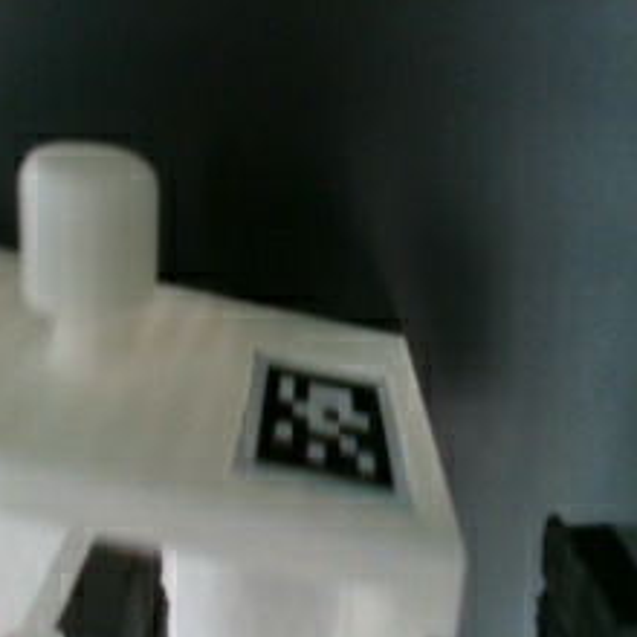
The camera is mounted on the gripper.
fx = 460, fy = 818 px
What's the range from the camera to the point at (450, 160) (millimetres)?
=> About 92 millimetres from the camera.
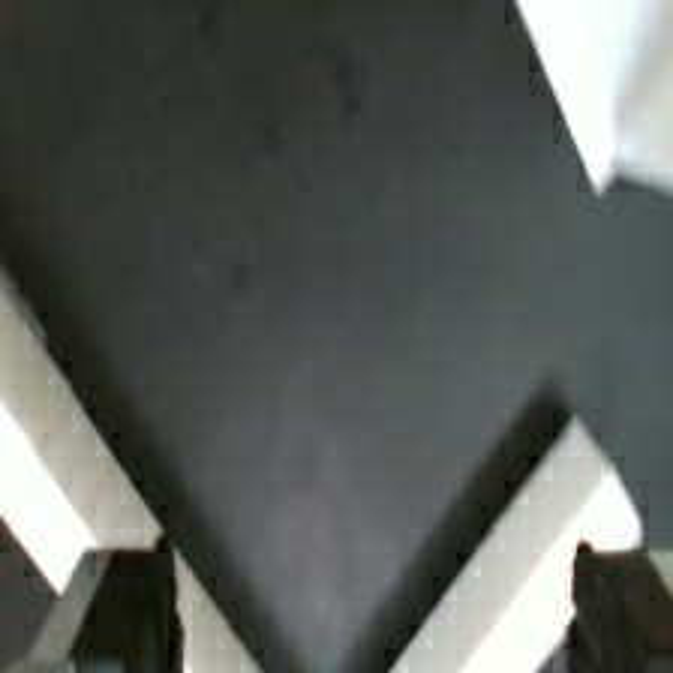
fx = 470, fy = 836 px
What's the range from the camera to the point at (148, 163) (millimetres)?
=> About 182 millimetres from the camera.
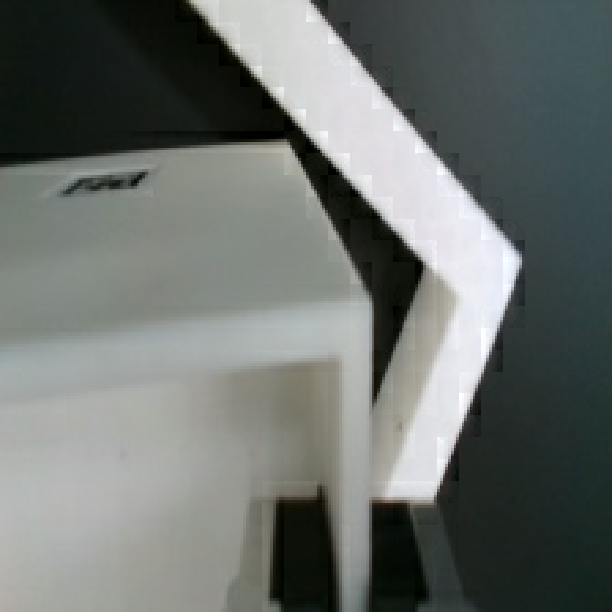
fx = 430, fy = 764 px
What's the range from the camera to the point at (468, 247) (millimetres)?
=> About 165 millimetres from the camera.
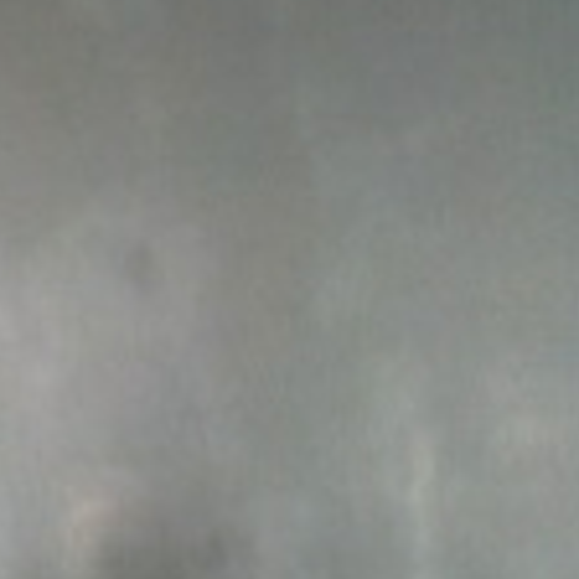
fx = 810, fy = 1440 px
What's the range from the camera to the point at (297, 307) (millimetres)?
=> About 145 millimetres from the camera.
